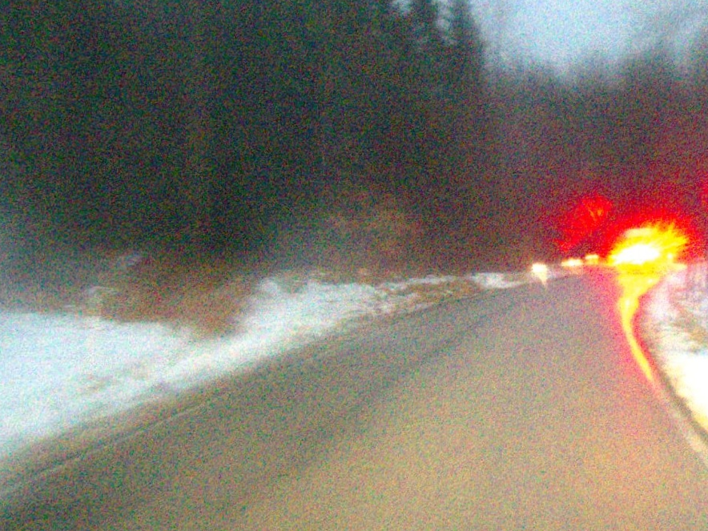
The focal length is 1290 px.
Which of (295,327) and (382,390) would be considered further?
(295,327)

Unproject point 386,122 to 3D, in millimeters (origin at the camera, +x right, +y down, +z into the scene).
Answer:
(1949, -8046, 76811)

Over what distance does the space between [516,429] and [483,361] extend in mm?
6750

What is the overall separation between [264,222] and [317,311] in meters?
36.3

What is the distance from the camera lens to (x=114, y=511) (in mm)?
8516

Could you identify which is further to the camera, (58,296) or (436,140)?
(436,140)

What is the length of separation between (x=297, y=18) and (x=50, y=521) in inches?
2536

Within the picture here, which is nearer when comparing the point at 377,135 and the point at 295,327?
the point at 295,327

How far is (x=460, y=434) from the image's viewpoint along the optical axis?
36.6 ft

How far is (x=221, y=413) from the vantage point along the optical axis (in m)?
14.3

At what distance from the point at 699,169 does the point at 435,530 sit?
17939 millimetres

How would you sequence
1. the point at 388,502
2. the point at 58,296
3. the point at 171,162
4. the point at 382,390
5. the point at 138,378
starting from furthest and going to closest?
the point at 171,162, the point at 58,296, the point at 138,378, the point at 382,390, the point at 388,502

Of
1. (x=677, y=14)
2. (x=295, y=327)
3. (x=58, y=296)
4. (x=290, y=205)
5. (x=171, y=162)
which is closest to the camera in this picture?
(x=677, y=14)

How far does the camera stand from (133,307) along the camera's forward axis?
34.2m

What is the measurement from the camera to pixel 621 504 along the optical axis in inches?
314

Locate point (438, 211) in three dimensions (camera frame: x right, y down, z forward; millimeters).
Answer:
(4950, -3048, 76005)

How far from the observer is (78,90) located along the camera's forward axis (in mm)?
49197

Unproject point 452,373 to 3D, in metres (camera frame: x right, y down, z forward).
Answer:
(1.30, 1.36, 17.02)

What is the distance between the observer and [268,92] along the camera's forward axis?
235ft

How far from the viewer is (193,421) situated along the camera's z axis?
533 inches

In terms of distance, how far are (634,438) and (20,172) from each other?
105 feet

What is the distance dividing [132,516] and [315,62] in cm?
6403

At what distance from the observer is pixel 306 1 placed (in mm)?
73539
